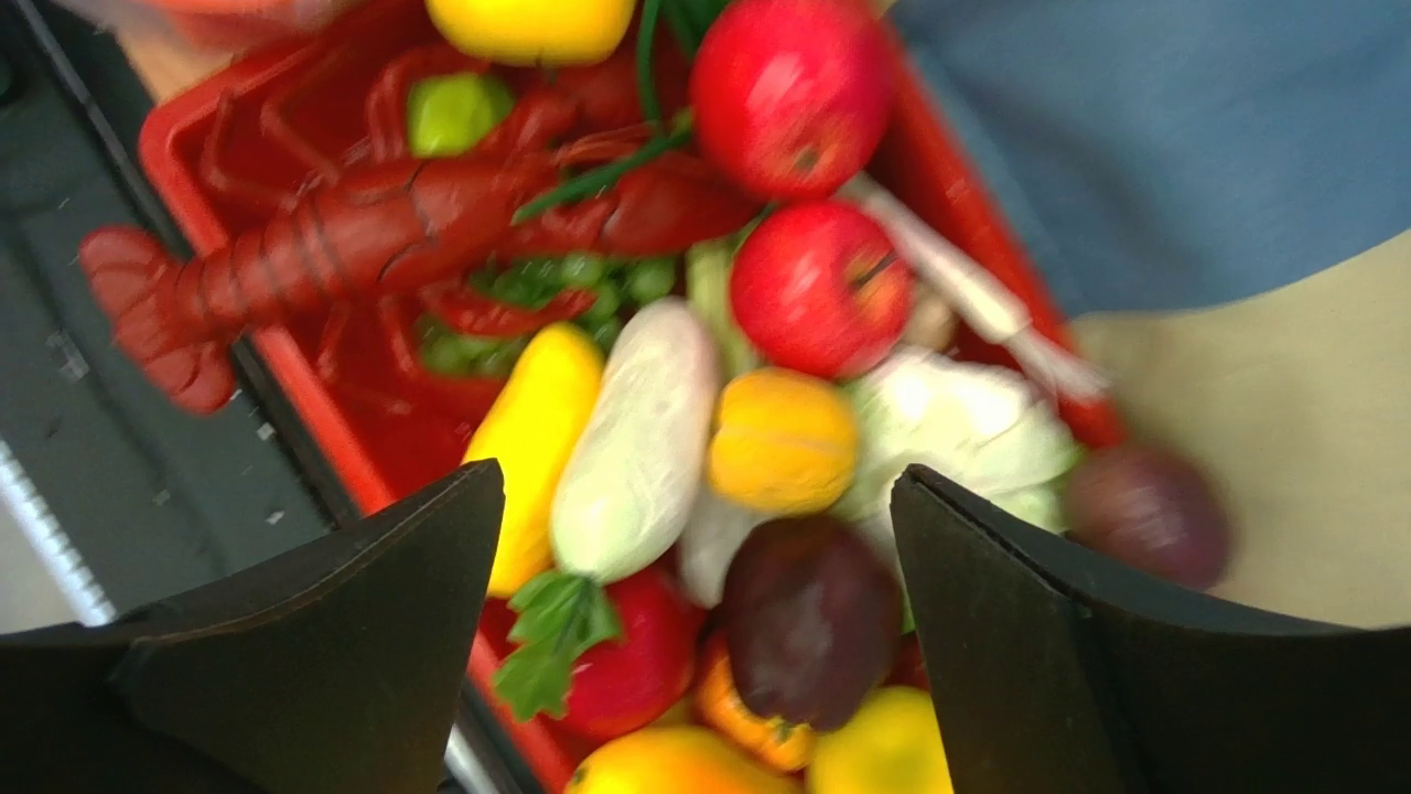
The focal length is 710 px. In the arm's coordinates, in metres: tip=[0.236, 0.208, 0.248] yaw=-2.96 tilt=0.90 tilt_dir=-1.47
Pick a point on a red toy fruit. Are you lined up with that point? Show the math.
Red toy fruit: pixel (634, 674)
Spot straight below the gripper: (667, 442)
Gap right in the picture ≈ -0.015 m
Gap up in the picture ≈ -0.091 m
Picture right, in the arm's axes = (cos(yaw), sin(yaw)) = (cos(-2.96), sin(-2.96)) = (-0.984, -0.181)
Picture up, in the arm's axes = (-sin(yaw), cos(yaw)) = (0.181, -0.984)
Move = gap right × picture right + gap up × picture up = -0.015 × (-0.984, -0.181) + (-0.091) × (0.181, -0.984) = (-0.002, 0.092) m
Target = tip + move = (0.236, 0.208) + (-0.002, 0.092) = (0.234, 0.300) m
Length of the move = √((-0.002)² + 0.092²) = 0.092 m
Lined up (within 0.02 m)? 0.092 ≥ 0.02, so no
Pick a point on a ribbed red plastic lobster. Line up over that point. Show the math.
Ribbed red plastic lobster: pixel (399, 222)
Spot straight below the gripper: (667, 442)
Gap right in the picture ≈ -0.101 m
Gap up in the picture ≈ 0.086 m
Picture right, in the arm's axes = (cos(yaw), sin(yaw)) = (cos(-2.96), sin(-2.96)) = (-0.984, -0.181)
Picture up, in the arm's axes = (-sin(yaw), cos(yaw)) = (0.181, -0.984)
Move = gap right × picture right + gap up × picture up = -0.101 × (-0.984, -0.181) + 0.086 × (0.181, -0.984) = (0.115, -0.066) m
Target = tip + move = (0.236, 0.208) + (0.115, -0.066) = (0.351, 0.142) m
Length of the move = √(0.115² + (-0.066)²) = 0.133 m
Lined up already (within 0.02 m)? 0.133 ≥ 0.02, so no
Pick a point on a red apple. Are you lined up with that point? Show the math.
Red apple: pixel (820, 279)
Spot straight below the gripper: (667, 442)
Gap right in the picture ≈ 0.061 m
Gap up in the picture ≈ 0.064 m
Picture right, in the arm's axes = (cos(yaw), sin(yaw)) = (cos(-2.96), sin(-2.96)) = (-0.984, -0.181)
Picture up, in the arm's axes = (-sin(yaw), cos(yaw)) = (0.181, -0.984)
Move = gap right × picture right + gap up × picture up = 0.061 × (-0.984, -0.181) + 0.064 × (0.181, -0.984) = (-0.048, -0.074) m
Target = tip + move = (0.236, 0.208) + (-0.048, -0.074) = (0.188, 0.134) m
Length of the move = √((-0.048)² + (-0.074)²) = 0.088 m
Lined up (within 0.02 m)? 0.088 ≥ 0.02, so no
